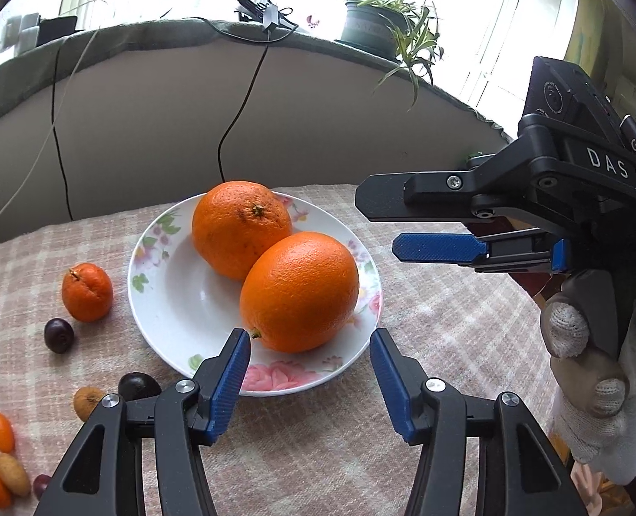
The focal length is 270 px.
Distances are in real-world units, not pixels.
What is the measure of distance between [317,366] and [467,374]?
0.480 feet

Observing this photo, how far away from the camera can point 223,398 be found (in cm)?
7.5

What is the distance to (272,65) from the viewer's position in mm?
302

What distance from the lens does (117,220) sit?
207mm

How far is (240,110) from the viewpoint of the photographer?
0.969 ft

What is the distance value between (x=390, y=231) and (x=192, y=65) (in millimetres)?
333

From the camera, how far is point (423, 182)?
3.29 inches

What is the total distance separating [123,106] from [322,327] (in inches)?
13.77

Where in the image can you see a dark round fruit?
[59, 335]

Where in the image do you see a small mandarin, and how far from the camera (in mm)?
(87, 292), 124 mm

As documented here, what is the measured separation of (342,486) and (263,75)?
0.45 m

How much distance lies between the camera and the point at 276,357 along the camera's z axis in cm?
15.0

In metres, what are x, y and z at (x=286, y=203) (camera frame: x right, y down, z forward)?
(-0.029, -0.050, 0.241)

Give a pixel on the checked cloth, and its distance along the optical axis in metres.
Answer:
[316,468], 0.119 metres

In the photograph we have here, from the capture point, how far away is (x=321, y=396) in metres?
0.16

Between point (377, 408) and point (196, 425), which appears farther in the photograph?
point (377, 408)

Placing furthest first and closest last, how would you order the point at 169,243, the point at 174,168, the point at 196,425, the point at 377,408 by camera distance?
1. the point at 174,168
2. the point at 169,243
3. the point at 377,408
4. the point at 196,425

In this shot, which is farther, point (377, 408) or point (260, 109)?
point (260, 109)

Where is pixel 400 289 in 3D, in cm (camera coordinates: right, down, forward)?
(8.1, 3.0, 25.0)

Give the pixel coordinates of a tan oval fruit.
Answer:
(12, 475)

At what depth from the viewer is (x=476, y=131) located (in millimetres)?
635

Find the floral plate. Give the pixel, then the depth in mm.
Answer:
(172, 298), 156 mm
